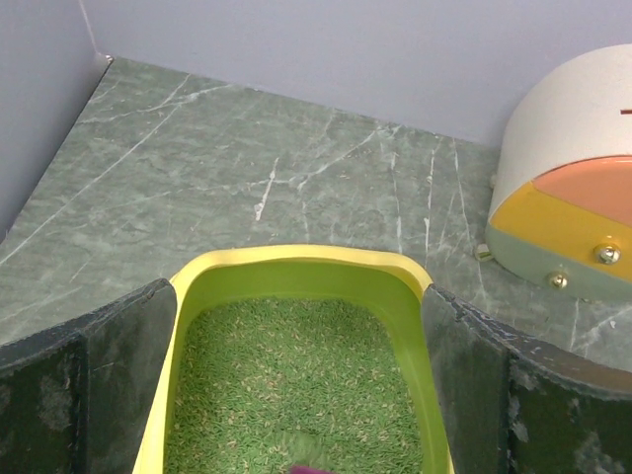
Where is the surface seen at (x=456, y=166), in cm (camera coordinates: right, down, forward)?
(21.2, -10.6, 64.1)

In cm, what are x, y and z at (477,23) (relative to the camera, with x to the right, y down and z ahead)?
(19.2, -25.4, 50.4)

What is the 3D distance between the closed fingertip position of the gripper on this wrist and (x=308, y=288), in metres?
0.34

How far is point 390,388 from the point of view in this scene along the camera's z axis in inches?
18.10

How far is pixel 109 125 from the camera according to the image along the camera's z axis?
588 mm

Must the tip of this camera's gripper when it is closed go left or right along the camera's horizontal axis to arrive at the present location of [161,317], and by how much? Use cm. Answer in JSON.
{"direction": "left", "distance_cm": 4.3}

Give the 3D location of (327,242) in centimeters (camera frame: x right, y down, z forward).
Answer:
(1.5, 0.7, 55.2)

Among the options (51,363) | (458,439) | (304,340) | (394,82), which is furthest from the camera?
(394,82)

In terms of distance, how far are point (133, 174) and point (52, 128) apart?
0.432ft

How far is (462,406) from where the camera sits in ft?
0.35

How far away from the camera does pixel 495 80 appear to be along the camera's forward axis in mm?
569

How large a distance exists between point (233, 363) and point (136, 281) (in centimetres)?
15.4

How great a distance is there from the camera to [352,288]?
482 mm

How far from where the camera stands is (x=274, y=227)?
0.55 meters

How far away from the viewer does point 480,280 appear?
557 millimetres

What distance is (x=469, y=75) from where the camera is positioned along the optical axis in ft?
1.87

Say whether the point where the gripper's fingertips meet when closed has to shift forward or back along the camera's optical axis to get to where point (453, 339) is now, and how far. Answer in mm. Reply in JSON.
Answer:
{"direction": "back", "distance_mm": 34}

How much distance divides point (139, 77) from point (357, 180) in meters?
0.36

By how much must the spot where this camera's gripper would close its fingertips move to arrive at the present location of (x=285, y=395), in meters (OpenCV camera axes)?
(-0.024, 0.145, 0.288)

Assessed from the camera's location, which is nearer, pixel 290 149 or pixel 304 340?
pixel 304 340

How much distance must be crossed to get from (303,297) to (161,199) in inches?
8.81

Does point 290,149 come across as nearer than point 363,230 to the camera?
No

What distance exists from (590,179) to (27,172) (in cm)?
63.2

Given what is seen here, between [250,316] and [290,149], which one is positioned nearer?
[250,316]

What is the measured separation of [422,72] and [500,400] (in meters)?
0.57

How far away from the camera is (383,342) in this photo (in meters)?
0.49

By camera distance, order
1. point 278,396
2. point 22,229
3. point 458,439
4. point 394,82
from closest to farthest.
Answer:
1. point 458,439
2. point 278,396
3. point 22,229
4. point 394,82
